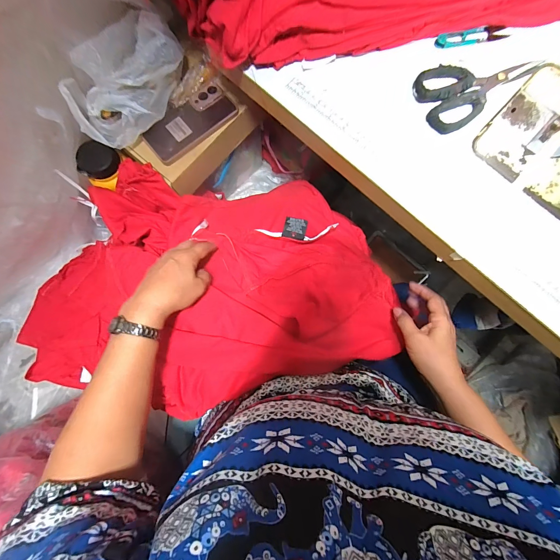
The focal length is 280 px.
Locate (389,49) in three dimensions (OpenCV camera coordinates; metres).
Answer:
(0.152, -0.318, 0.391)

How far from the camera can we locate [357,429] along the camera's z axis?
0.777 ft

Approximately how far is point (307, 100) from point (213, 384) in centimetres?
40.3

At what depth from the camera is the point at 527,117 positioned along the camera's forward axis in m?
0.370

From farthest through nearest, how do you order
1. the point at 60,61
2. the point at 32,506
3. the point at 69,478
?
the point at 60,61, the point at 69,478, the point at 32,506

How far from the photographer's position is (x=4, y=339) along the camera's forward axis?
2.237ft

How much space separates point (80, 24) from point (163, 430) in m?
0.626

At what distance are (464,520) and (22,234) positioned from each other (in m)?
0.818

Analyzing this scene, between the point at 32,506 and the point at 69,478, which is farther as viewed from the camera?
the point at 69,478

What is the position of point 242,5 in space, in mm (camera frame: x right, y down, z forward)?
(-44, -318, 328)

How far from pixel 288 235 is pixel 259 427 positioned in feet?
0.942

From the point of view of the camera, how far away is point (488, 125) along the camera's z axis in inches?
14.63

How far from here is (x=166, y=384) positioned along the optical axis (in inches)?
15.33

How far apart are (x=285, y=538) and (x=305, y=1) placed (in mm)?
513

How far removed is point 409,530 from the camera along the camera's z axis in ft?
0.591

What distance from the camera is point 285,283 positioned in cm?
41.4

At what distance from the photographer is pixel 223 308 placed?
40.4 centimetres

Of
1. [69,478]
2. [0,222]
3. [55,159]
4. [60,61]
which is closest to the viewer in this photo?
[69,478]

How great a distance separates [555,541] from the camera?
191 mm

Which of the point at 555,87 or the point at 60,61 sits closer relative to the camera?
the point at 555,87

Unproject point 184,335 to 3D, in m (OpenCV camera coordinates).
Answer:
(-0.134, 0.077, 0.398)

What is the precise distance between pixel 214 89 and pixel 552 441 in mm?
1227

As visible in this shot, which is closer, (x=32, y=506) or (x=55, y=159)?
(x=32, y=506)
